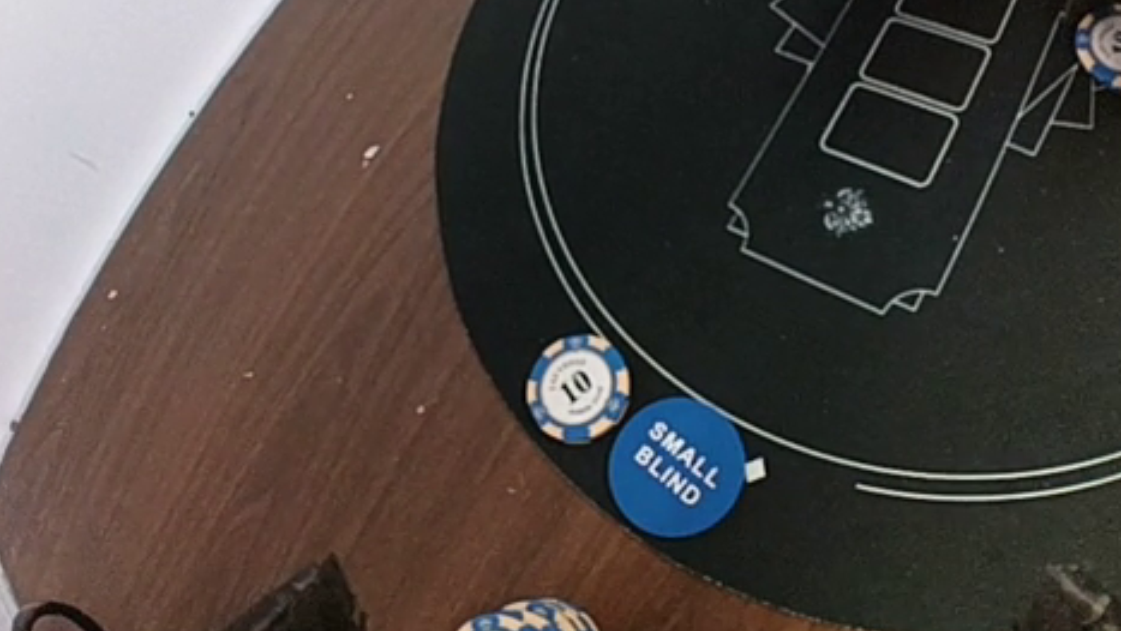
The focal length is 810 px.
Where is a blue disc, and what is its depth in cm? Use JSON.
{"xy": [675, 459], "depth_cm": 26.8}
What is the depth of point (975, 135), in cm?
28.9
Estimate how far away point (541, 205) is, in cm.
33.7
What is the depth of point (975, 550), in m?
0.227
